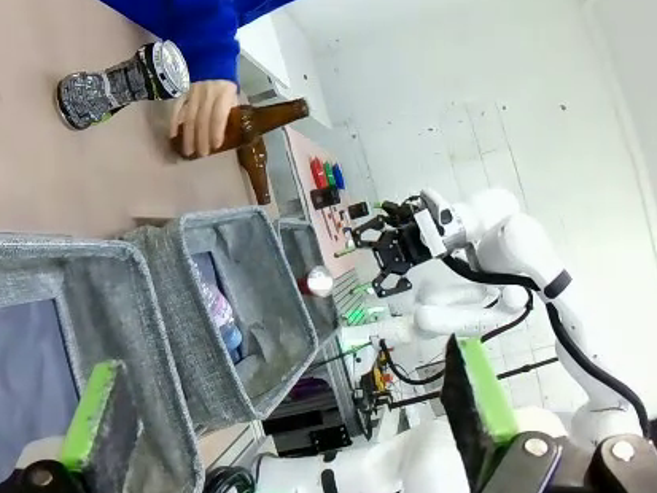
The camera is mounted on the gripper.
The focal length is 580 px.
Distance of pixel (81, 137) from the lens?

1.8 ft.

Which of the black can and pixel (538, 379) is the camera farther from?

Pixel (538, 379).

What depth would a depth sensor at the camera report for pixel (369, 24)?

10.8 ft.

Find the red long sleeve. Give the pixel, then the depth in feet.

I can't see the red long sleeve here.

